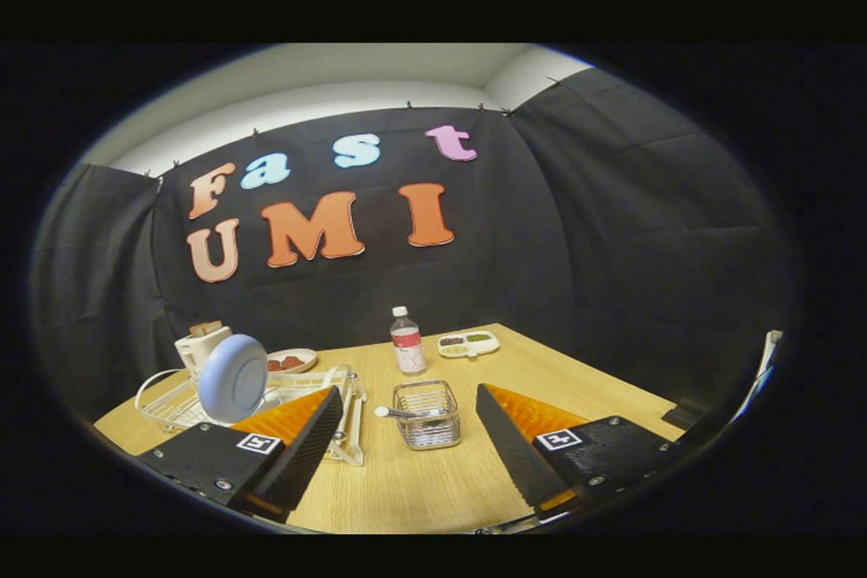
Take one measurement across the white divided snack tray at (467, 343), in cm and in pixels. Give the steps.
Physical span ~ 16.1 cm
Edges: (437, 350), (498, 340)
Span in the image = sqrt((498 - 437)**2 + (350 - 340)**2) = 62 px
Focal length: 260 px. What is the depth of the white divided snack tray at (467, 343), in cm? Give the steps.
Distance from the camera = focal length * physical span / span in the image = 260 * 16.1 / 62 = 67.5 cm
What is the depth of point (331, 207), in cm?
81.9
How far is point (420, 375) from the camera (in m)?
0.548
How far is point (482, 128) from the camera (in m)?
0.812
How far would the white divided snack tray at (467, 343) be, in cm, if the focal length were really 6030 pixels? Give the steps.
Distance from the camera = focal length * physical span / span in the image = 6030 * 16.1 / 62 = 1565.9 cm
